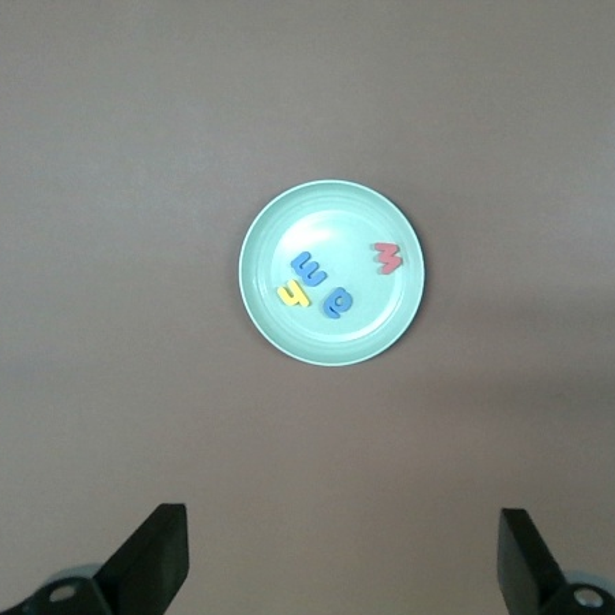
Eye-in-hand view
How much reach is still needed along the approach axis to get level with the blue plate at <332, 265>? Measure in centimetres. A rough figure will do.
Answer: 43 cm
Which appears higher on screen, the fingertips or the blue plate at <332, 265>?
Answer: the blue plate at <332, 265>
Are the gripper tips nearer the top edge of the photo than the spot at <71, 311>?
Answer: no
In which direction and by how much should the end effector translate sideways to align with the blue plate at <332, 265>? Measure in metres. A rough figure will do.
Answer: 0.04 m left
